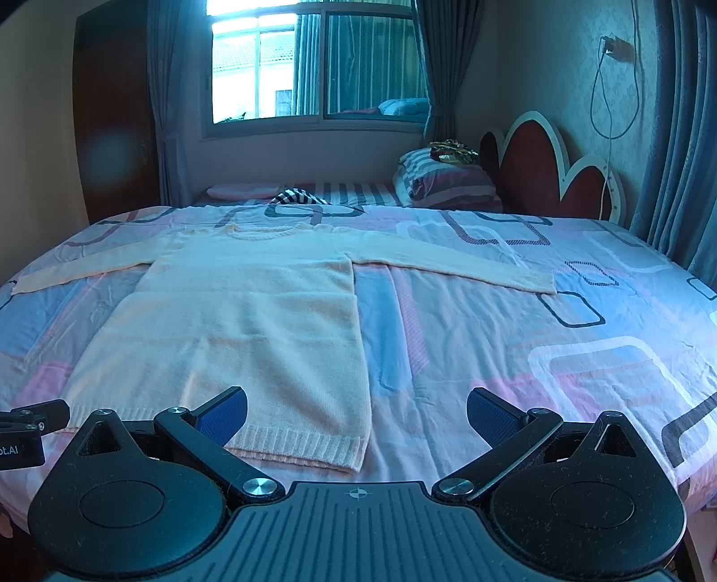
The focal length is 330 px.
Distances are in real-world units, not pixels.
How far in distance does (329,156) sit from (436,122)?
2.608ft

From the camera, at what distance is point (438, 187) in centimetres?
165.3

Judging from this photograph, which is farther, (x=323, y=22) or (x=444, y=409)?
(x=323, y=22)

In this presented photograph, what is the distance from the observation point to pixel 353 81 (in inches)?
90.12

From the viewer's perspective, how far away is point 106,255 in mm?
589

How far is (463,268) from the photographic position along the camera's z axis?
581 millimetres

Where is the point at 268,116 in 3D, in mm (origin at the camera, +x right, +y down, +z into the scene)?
(-634, -1373, 2047)

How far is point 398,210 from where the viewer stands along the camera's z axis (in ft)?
2.811

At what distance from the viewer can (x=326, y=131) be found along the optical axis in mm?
2096

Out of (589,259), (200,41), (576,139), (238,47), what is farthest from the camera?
(238,47)

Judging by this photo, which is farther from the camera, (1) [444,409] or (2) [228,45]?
(2) [228,45]

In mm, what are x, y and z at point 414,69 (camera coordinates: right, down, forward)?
(479, -2017, 2267)

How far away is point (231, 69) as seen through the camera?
1909 mm

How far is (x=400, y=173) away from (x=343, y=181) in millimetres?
449

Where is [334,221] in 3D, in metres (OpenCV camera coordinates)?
(-0.055, -0.206, 0.770)

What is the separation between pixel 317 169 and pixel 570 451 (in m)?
2.408

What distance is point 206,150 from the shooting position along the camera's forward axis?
2.056 m

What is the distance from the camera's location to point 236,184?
2.067 metres

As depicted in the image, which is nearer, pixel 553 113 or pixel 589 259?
pixel 589 259

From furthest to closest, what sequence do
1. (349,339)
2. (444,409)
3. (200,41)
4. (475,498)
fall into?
1. (200,41)
2. (349,339)
3. (444,409)
4. (475,498)

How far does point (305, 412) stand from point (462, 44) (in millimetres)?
2508

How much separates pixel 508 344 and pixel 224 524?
427 millimetres

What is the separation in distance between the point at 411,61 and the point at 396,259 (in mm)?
2598
